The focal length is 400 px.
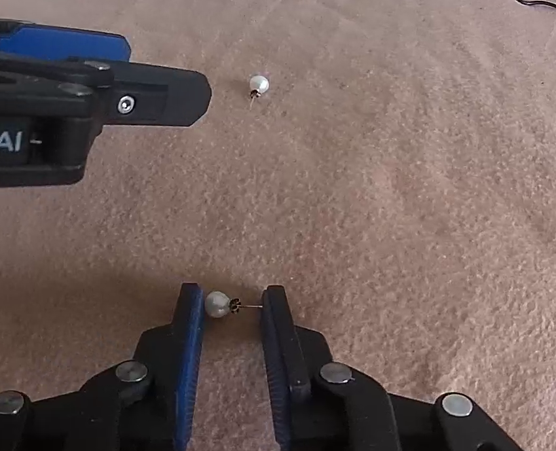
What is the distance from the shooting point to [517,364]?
0.116 m

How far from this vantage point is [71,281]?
0.416ft

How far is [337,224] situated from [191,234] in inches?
2.03

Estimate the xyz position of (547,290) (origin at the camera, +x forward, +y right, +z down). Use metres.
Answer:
(0.128, 0.104, 0.027)

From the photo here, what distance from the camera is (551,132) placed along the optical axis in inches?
6.81

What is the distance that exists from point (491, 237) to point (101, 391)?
139 millimetres

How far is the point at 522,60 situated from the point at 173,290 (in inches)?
9.58

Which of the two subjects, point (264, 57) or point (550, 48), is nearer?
point (264, 57)

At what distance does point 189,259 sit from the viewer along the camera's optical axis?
5.26 inches

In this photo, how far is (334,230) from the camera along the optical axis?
0.141m

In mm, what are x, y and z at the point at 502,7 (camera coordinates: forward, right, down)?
(250, 186, -165)

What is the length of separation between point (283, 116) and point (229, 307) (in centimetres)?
8.9

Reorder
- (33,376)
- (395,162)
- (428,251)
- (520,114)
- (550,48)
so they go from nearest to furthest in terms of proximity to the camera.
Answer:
(33,376)
(428,251)
(395,162)
(520,114)
(550,48)

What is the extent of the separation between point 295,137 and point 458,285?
8.7 centimetres

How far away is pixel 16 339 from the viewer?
11.4 centimetres

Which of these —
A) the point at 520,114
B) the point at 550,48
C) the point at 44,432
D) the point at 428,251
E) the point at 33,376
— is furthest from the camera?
the point at 550,48

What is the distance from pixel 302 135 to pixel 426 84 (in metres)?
0.077

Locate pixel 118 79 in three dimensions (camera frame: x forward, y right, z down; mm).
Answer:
(94, -41, -38)

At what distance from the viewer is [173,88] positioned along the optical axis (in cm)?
11.4

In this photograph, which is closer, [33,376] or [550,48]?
[33,376]

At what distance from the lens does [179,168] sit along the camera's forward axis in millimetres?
154

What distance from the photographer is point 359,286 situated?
13.0cm

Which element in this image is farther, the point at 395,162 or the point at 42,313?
the point at 395,162
